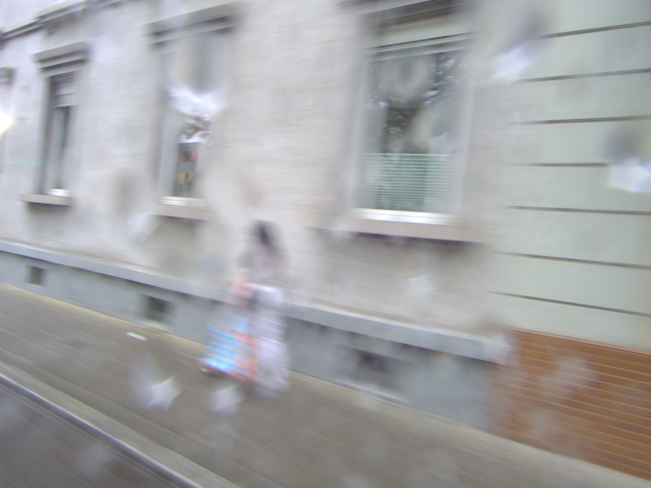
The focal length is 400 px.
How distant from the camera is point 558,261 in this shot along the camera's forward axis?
3324 millimetres

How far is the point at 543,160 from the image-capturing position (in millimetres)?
3424

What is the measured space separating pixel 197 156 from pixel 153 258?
329cm

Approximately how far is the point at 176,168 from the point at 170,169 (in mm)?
185

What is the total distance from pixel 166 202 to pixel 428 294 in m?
3.96

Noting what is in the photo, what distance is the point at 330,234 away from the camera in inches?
167

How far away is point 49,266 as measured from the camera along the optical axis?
6573 millimetres

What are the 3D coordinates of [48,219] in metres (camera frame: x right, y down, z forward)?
(-4.82, -0.40, 6.76)

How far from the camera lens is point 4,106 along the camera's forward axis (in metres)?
7.71

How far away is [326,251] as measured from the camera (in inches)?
167

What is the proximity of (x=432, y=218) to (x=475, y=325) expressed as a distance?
1055mm

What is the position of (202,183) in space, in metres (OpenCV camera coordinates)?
(-2.58, -1.21, 8.28)

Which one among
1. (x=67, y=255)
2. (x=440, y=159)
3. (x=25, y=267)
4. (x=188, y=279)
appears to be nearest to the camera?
(x=440, y=159)

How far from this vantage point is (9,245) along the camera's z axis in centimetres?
708

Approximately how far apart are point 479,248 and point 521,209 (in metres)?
0.44

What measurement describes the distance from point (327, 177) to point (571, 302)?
2461 mm

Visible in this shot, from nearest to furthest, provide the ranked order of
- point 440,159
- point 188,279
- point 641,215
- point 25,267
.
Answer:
point 641,215, point 440,159, point 188,279, point 25,267

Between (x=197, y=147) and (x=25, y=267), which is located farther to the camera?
(x=197, y=147)

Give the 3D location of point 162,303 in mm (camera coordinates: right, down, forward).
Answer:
(-2257, 792, 5411)

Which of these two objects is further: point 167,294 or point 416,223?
point 167,294

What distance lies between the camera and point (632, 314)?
3.07 meters

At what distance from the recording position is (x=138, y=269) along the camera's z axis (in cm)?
551

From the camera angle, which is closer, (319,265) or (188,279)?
(319,265)
